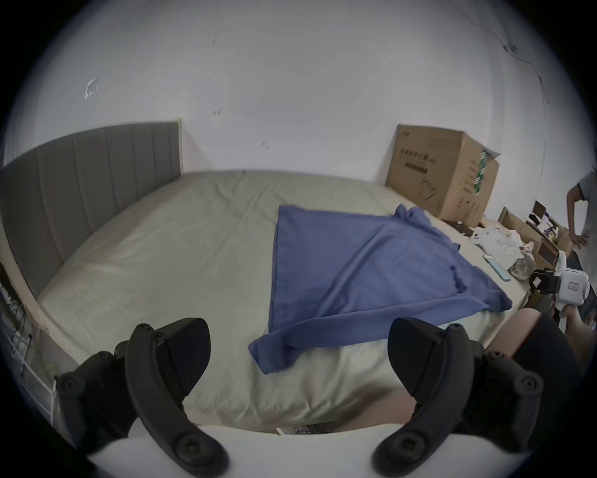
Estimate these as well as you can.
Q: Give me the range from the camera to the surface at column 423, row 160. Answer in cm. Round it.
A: about 84 cm
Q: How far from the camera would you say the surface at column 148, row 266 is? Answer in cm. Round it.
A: about 28 cm
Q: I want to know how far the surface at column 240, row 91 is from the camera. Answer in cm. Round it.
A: about 81 cm
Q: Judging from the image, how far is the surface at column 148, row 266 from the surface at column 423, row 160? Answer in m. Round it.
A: about 1.33 m
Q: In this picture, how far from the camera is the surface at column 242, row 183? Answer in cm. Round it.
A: about 80 cm
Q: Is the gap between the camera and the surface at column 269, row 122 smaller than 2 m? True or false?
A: true
